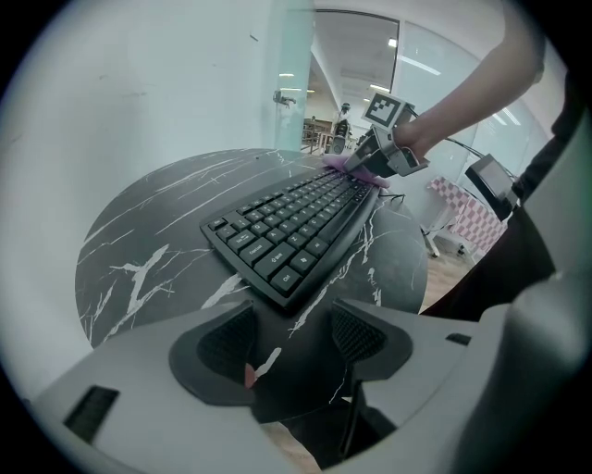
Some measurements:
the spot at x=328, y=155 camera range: 35cm
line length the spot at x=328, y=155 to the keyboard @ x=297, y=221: 30cm
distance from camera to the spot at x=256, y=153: 53cm
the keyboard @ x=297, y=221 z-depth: 16cm
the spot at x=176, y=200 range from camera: 21cm
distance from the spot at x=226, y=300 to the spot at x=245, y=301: 3cm
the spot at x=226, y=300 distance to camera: 10cm
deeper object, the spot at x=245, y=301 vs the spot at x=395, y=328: The spot at x=245, y=301
